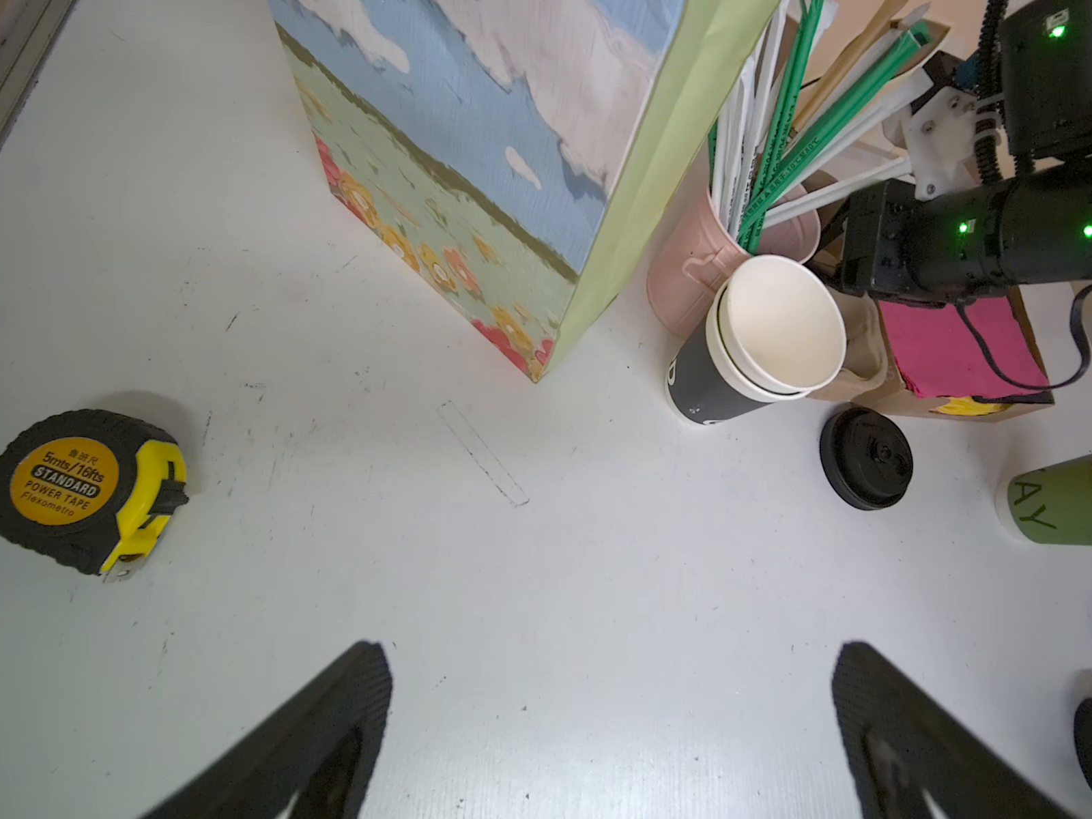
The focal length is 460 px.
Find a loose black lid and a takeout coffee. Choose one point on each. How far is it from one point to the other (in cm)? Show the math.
Loose black lid: pixel (867, 459), depth ≈ 40.5 cm
Takeout coffee: pixel (1068, 506), depth ≈ 41.3 cm
Offset across the image ≈ 19.1 cm
Depth offset = 41.3 − 40.5 = 0.8 cm
Distance = √(offset across the image² + depth offset²) = √(19.1² + 0.8²) = 19.1 cm
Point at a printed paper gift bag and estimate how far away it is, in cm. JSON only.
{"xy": [491, 179], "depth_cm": 21.8}
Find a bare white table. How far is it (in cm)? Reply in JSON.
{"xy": [597, 554], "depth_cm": 33.5}
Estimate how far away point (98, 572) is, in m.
0.228
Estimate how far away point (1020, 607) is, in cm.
44.6
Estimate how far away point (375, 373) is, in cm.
32.4
